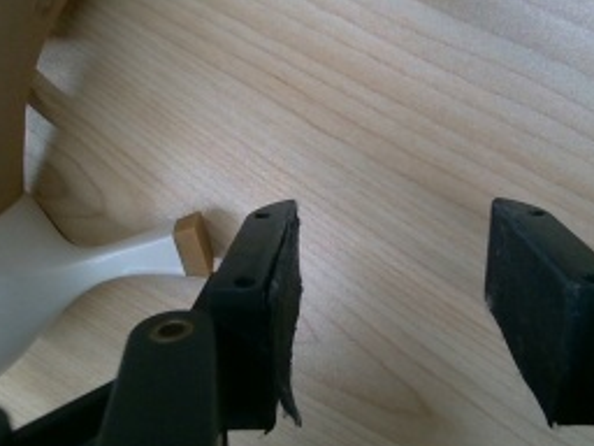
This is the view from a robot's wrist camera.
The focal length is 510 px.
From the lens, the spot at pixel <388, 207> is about 15 centimeters away.
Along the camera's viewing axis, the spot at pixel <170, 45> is 15 centimeters out.
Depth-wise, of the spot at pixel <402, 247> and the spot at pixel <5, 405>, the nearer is the spot at pixel <402, 247>.
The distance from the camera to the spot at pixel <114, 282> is 17 centimeters.
